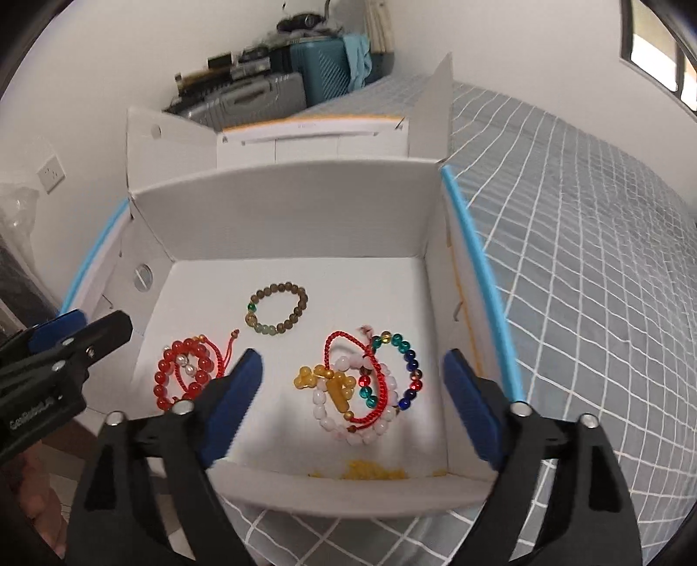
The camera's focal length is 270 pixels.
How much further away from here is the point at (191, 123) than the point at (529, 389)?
11.9 centimeters farther.
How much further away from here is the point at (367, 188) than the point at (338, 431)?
3.5 centimeters farther.
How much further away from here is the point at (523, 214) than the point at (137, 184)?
14.1 centimeters farther.
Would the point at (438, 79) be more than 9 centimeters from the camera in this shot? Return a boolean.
True
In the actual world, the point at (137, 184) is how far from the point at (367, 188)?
That's roughly 26.9 centimeters.
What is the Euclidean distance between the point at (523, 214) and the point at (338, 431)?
About 40.5 centimeters.
